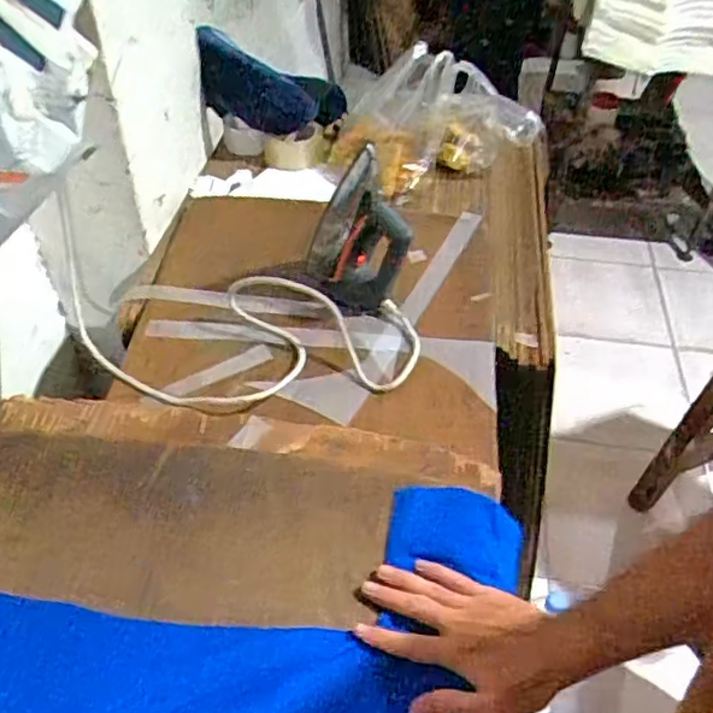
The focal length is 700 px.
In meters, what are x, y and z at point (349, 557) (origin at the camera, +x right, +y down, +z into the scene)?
(-0.006, 0.196, 0.682)

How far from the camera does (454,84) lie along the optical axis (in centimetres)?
115.0

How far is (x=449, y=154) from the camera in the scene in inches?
46.72

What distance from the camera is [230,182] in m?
1.141

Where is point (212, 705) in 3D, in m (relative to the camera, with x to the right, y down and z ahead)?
(-0.120, 0.290, 0.582)

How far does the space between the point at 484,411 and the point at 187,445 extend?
33.9cm

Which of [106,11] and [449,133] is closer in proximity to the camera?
[106,11]

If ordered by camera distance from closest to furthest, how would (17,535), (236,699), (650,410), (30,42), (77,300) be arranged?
(30,42) < (236,699) < (17,535) < (77,300) < (650,410)

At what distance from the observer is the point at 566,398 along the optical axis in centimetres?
193.4

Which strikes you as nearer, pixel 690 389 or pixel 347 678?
pixel 347 678

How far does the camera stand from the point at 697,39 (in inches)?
58.98

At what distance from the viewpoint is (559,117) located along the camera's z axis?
2.383 m

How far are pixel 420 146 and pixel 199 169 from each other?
1.225ft

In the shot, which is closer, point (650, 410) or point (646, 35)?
point (646, 35)

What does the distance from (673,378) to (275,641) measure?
1712 millimetres

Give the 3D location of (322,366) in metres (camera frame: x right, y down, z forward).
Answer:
(-0.042, 0.013, 0.857)

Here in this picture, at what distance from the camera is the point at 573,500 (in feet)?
5.694

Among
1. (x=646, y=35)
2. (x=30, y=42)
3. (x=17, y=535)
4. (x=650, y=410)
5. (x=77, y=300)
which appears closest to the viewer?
(x=30, y=42)

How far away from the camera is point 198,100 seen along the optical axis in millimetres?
1146

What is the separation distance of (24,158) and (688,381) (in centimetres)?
190.6

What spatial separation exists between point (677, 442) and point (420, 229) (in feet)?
2.672

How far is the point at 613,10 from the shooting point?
1.605m

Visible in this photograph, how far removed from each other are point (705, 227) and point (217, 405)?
2183 millimetres
